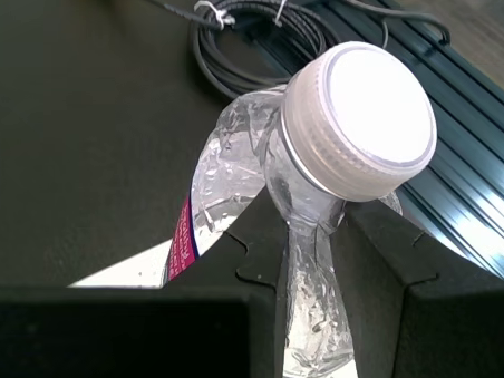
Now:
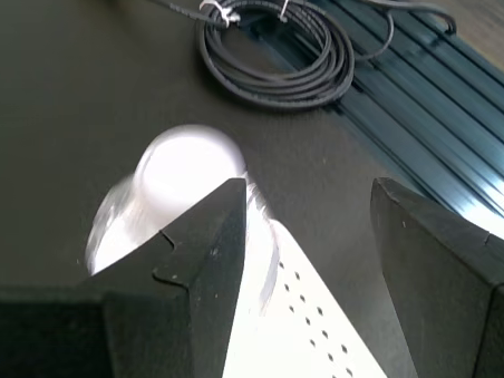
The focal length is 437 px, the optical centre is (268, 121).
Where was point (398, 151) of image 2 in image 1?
hidden
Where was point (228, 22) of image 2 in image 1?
[222, 25]
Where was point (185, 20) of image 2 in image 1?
[179, 21]
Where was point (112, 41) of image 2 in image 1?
[104, 40]
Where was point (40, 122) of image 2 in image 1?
[28, 118]
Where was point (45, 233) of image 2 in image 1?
[28, 232]
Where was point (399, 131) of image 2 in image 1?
hidden
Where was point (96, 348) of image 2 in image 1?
on the gripper
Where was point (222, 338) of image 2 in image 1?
on the gripper
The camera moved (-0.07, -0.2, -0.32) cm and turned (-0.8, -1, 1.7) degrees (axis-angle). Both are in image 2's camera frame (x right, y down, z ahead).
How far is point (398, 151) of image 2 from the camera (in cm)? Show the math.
In image 1: hidden, so can't triangulate
Depth by eye ≈ 42.1 cm
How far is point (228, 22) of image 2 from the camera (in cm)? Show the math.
In image 1: (222, 25)
Lens distortion: small
Without the rotation = (222, 25) rotated by (0.8, 1, -1.7) degrees = (227, 20)
Parallax in y = 20 − 22 = -2 px, too small to triangulate
Depth by eye ≈ 44.9 cm
